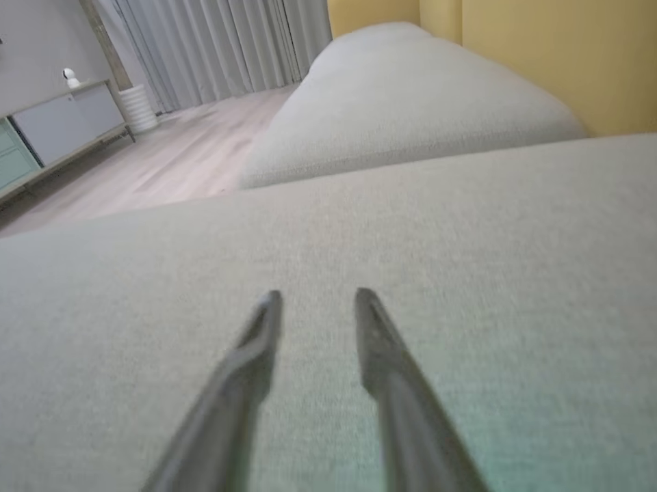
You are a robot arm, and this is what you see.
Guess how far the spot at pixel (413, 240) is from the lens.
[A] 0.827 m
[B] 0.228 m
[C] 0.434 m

[B] 0.228 m

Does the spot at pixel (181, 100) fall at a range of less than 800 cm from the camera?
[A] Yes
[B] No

[A] Yes

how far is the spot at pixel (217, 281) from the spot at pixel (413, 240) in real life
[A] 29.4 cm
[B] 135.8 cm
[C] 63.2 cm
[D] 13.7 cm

[D] 13.7 cm

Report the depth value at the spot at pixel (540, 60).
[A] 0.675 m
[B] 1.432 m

[A] 0.675 m

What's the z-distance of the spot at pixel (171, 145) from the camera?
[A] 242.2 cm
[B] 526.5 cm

[A] 242.2 cm

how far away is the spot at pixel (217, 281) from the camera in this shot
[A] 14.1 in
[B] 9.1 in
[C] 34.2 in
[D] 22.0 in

[B] 9.1 in

